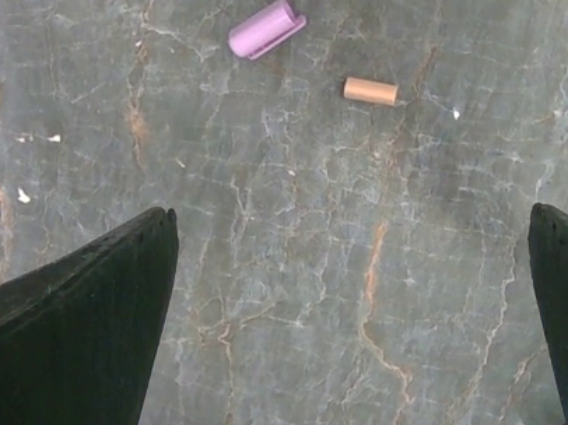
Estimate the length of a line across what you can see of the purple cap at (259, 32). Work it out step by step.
Real size: about 4.2 cm
Endpoints: (232, 51), (293, 11)
Size in pixels = sqrt((293 - 232)^2 + (51 - 11)^2) = 73 px
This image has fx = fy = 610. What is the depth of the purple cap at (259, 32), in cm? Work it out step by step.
Depth = focal length * real size / size in pixels = 610 * 4.2 / 73 = 35.1 cm
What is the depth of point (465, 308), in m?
0.378
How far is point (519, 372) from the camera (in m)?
0.381
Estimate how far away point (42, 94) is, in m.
0.386
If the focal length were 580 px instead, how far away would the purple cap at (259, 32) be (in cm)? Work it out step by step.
Depth = focal length * real size / size in pixels = 580 * 4.2 / 73 = 33.4 cm
